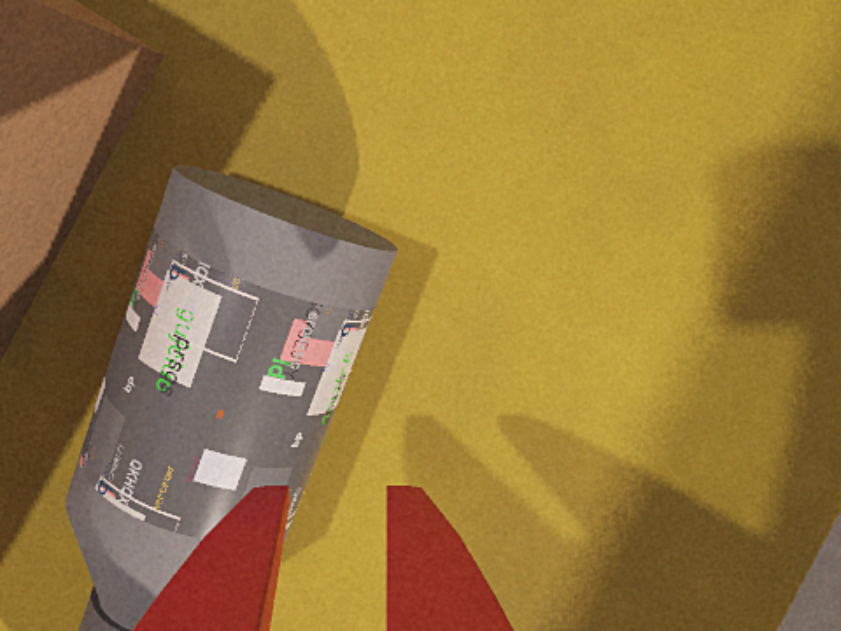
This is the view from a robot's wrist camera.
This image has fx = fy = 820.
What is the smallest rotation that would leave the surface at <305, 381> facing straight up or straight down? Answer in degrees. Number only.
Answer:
42
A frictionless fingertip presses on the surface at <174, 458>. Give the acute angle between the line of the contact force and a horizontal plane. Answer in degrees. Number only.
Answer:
85
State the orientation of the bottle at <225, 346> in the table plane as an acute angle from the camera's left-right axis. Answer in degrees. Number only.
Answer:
69
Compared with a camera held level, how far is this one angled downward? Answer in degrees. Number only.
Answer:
79
